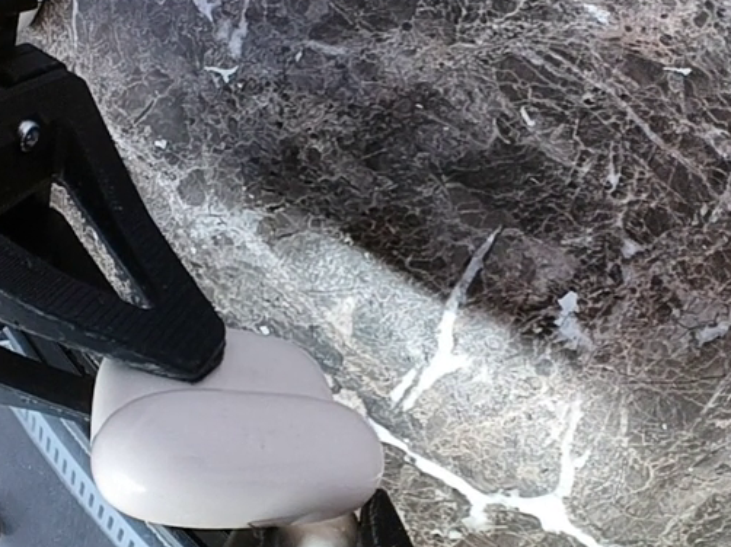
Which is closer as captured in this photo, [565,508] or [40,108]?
[40,108]

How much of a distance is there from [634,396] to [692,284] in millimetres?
39

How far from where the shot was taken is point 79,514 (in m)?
0.29

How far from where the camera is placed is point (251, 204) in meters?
0.19

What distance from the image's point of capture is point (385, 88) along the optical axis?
15.9 cm

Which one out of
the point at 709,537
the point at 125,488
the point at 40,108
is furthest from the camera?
the point at 709,537

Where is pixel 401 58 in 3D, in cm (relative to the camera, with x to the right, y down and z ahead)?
(1.3, -7.0, 15.4)

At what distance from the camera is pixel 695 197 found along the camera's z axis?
0.12 metres

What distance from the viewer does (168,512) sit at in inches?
2.70

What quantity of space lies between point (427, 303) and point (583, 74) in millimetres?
88

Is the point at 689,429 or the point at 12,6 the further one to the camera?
the point at 689,429

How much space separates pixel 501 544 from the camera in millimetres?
165

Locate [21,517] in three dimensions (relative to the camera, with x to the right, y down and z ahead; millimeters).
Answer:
(-323, 240, 359)

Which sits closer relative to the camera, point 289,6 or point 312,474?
point 312,474

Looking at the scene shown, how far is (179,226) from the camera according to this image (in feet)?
0.68

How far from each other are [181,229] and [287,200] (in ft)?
0.19

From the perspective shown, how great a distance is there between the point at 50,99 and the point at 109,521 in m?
0.29

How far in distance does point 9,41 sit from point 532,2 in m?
0.15

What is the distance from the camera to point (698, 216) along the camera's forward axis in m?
0.12

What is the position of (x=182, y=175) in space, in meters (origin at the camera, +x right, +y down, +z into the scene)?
(-0.078, -0.042, 0.202)

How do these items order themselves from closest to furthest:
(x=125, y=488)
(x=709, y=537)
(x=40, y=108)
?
(x=125, y=488)
(x=40, y=108)
(x=709, y=537)

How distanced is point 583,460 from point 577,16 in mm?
140

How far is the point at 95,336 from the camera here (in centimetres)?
7.9
